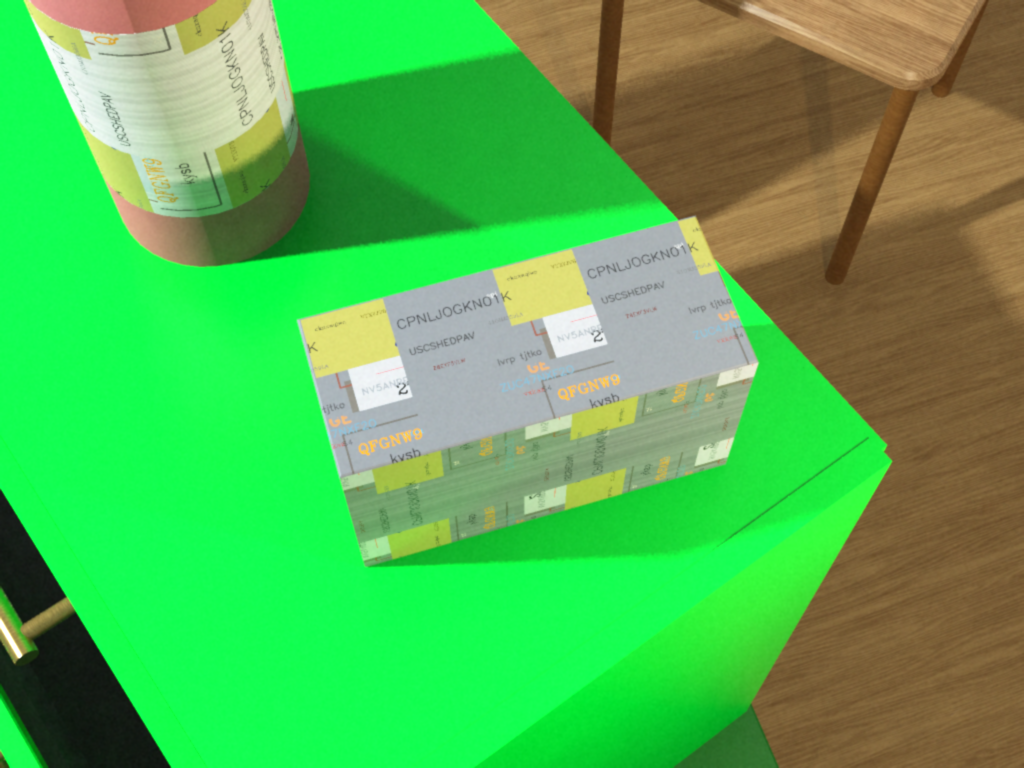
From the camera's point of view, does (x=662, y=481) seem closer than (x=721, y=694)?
Yes

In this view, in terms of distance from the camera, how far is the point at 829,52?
163.5 cm

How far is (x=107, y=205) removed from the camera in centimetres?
65.2

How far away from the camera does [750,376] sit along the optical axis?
0.520 metres

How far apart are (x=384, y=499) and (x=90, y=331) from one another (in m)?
0.184

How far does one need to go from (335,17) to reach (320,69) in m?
0.033

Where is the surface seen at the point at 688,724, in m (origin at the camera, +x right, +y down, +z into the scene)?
(0.103, 0.198, 0.834)

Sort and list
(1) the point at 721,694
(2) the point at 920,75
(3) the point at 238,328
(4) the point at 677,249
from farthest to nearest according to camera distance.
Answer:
(2) the point at 920,75, (1) the point at 721,694, (3) the point at 238,328, (4) the point at 677,249

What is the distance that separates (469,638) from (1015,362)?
156.9 centimetres

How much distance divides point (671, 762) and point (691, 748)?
0.73 inches

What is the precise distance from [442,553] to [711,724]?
1.284 ft

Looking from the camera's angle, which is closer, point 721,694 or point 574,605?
point 574,605

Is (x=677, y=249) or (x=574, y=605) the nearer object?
(x=677, y=249)

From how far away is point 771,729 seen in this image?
173.2 centimetres

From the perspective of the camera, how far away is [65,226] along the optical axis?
25.47 inches

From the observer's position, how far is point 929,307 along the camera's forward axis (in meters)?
1.995

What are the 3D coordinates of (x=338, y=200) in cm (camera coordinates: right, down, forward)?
(-7.9, -8.4, 65.3)

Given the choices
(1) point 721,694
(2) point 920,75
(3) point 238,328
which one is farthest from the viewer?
(2) point 920,75

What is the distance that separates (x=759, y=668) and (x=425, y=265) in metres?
0.351

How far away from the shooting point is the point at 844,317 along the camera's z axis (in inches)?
78.29

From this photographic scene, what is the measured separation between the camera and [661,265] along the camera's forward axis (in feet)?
1.733

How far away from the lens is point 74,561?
59.1 centimetres

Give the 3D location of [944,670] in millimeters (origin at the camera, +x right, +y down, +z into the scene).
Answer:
(533, 353, 1764)
